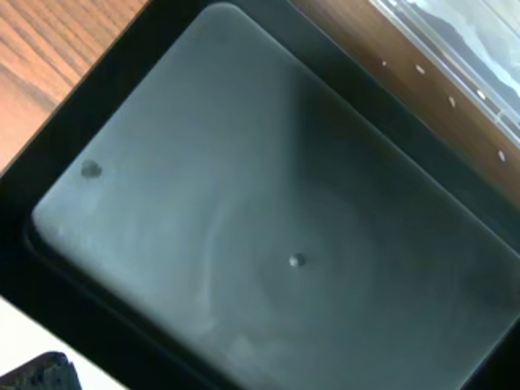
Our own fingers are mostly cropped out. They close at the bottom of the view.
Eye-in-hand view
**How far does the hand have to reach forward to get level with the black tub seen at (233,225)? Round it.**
0.17 metres forward.

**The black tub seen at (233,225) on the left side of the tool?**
Yes

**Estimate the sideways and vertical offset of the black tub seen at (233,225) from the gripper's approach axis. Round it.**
0.04 metres left and 0.06 metres down.

